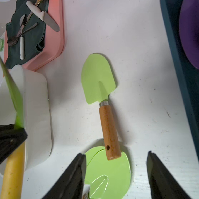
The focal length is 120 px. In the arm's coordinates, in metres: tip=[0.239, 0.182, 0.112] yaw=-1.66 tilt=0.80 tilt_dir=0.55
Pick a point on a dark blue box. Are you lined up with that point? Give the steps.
Dark blue box: at (189, 95)
Spot straight below the gripper: (150, 136)
Gap right in the image ≈ 0.054 m
Gap up in the image ≈ 0.048 m
Image right, in the arm's axes = (cos(yaw), sin(yaw)) = (cos(-1.66), sin(-1.66)) = (-0.089, -0.996)
Image up, in the arm's axes = (-sin(yaw), cos(yaw)) = (0.996, -0.089)
Move = gap right × image right + gap up × image up = 0.054 × (-0.089, -0.996) + 0.048 × (0.996, -0.089) = (0.043, -0.058) m
New position = tip + move = (0.239, 0.182) + (0.043, -0.058) = (0.282, 0.124) m
Distance to move = √(0.043² + (-0.058)²) = 0.072 m
Lined up (within 0.02 m)? 0.072 ≥ 0.02, so no
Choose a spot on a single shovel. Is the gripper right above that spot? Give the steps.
Single shovel: at (100, 80)
Spot straight below the gripper: (150, 136)
Gap right in the image ≈ -0.094 m
Gap up in the image ≈ 0.089 m
Image right, in the arm's axes = (cos(yaw), sin(yaw)) = (cos(-1.66), sin(-1.66)) = (-0.089, -0.996)
Image up, in the arm's axes = (-sin(yaw), cos(yaw)) = (0.996, -0.089)
Move = gap right × image right + gap up × image up = -0.094 × (-0.089, -0.996) + 0.089 × (0.996, -0.089) = (0.097, 0.086) m
New position = tip + move = (0.239, 0.182) + (0.097, 0.086) = (0.336, 0.268) m
Distance to move = √(0.097² + 0.086²) = 0.130 m
Lined up (within 0.02 m)? 0.130 ≥ 0.02, so no
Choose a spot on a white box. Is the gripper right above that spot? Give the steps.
White box: at (35, 95)
Spot straight below the gripper: (150, 136)
Gap right in the image ≈ -0.260 m
Gap up in the image ≈ 0.065 m
Image right, in the arm's axes = (cos(yaw), sin(yaw)) = (cos(-1.66), sin(-1.66)) = (-0.089, -0.996)
Image up, in the arm's axes = (-sin(yaw), cos(yaw)) = (0.996, -0.089)
Move = gap right × image right + gap up × image up = -0.260 × (-0.089, -0.996) + 0.065 × (0.996, -0.089) = (0.088, 0.253) m
New position = tip + move = (0.239, 0.182) + (0.088, 0.253) = (0.327, 0.435) m
Distance to move = √(0.088² + 0.253²) = 0.268 m
Lined up (within 0.02 m)? 0.268 ≥ 0.02, so no
